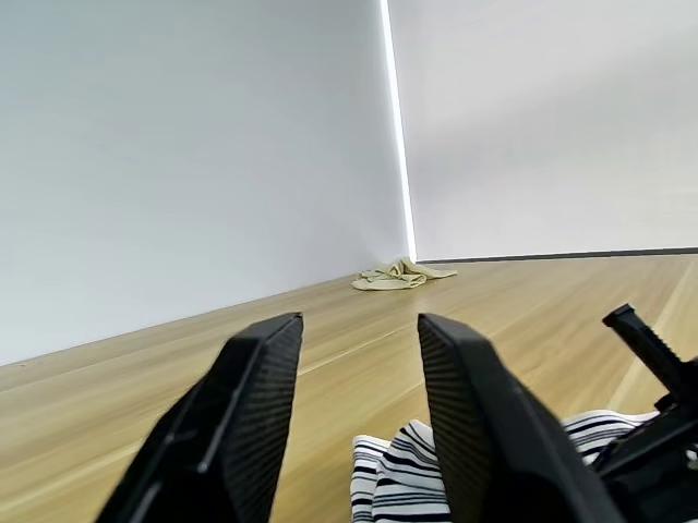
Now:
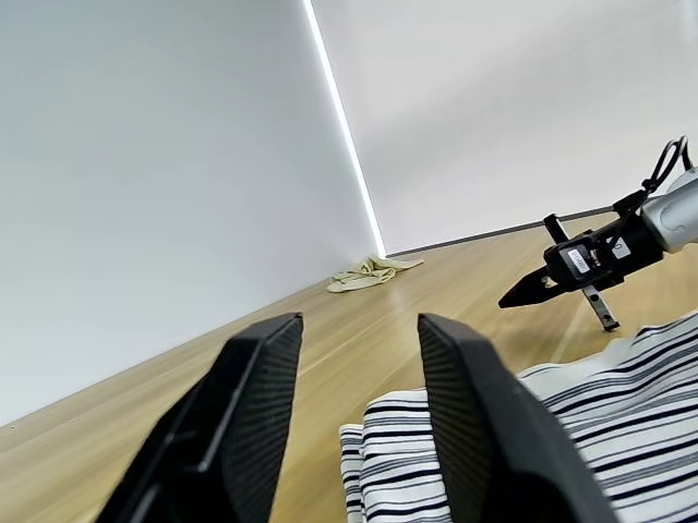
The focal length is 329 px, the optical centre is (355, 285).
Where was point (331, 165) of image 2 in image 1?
[376, 160]
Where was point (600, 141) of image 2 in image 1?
[671, 177]
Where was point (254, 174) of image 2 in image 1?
[299, 157]
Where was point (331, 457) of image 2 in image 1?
[339, 467]
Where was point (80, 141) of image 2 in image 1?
[135, 95]
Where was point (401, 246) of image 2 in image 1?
[435, 255]
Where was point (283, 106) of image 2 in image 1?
[339, 93]
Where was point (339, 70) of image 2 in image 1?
[402, 65]
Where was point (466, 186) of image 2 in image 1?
[515, 203]
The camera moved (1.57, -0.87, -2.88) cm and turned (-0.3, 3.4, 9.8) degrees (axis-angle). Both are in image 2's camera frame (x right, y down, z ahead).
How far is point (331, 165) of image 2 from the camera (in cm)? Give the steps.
Match in image 1: (376, 160)
Lens distortion: small
Without the rotation = (376, 160) rotated by (0.3, -3.4, -9.8) degrees = (335, 158)
Parallax in y = 158 − 165 = -7 px, too small to triangulate
Depth by eye ≈ 98.1 cm
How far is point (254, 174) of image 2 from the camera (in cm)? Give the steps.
Match in image 1: (299, 157)
Lens distortion: small
Without the rotation = (299, 157) rotated by (0.3, -3.4, -9.8) degrees = (257, 166)
Parallax in y = 166 − 174 = -8 px, too small to triangulate
Depth by eye ≈ 82.2 cm
